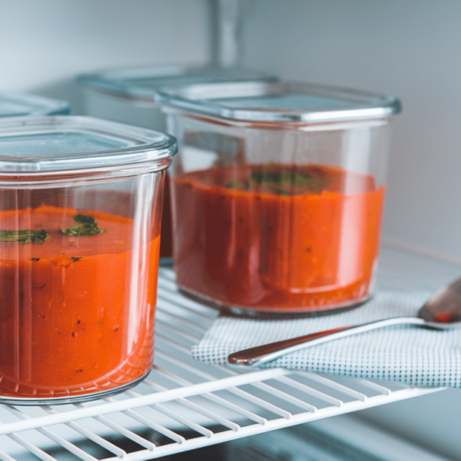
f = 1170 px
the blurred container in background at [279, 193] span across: 12.5cm
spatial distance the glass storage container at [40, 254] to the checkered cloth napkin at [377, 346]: 18.4cm
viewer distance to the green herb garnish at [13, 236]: 52.2cm
